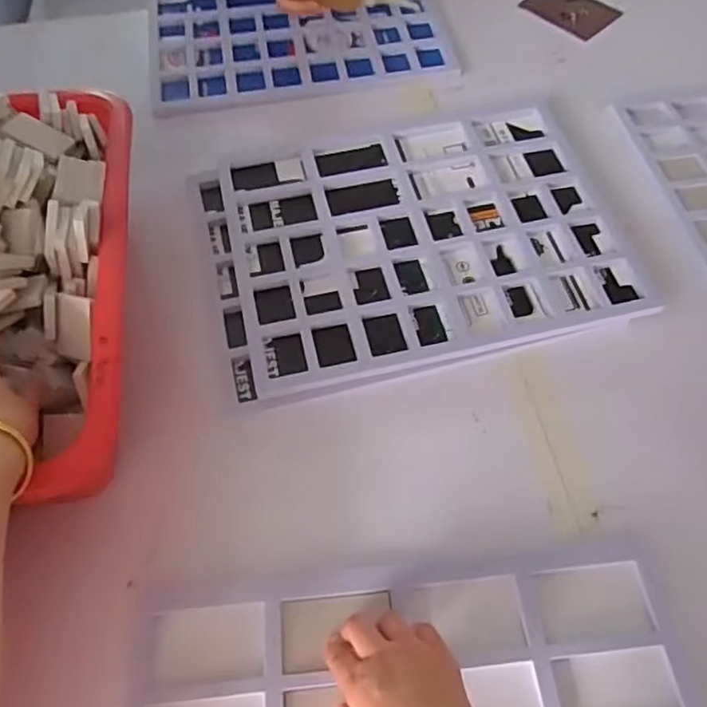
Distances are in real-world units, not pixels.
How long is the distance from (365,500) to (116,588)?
8.71 inches

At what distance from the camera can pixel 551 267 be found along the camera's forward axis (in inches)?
26.84

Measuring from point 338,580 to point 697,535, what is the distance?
1.035 ft

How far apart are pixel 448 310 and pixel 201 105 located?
45.3 cm

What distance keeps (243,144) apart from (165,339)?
293 mm

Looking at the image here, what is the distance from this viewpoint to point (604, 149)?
2.533ft

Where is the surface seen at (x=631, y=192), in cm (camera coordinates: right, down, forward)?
(32.5, -18.8, 72.8)

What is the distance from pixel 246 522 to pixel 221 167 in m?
0.434

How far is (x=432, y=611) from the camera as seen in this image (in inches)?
20.29

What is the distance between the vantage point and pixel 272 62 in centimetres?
88.0

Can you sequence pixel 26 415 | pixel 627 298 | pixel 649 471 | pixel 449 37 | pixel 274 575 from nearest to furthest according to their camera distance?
pixel 26 415 → pixel 274 575 → pixel 649 471 → pixel 627 298 → pixel 449 37

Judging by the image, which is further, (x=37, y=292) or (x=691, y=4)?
(x=691, y=4)

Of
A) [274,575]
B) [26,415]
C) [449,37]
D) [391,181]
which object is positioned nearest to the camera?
[26,415]

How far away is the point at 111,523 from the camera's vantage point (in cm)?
55.0

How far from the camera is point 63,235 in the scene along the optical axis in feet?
1.763

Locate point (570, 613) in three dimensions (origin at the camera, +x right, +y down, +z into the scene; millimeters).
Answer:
(177, 211, 506)

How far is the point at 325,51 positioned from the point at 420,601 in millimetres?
741

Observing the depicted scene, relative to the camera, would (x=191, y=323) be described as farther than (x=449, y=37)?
No

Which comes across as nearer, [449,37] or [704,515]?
[704,515]

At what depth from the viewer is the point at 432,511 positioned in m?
0.562

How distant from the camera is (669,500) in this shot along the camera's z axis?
22.43 inches

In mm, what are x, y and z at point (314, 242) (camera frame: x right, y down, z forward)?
(-43, -125, 708)

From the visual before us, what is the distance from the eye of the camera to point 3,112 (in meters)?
0.592
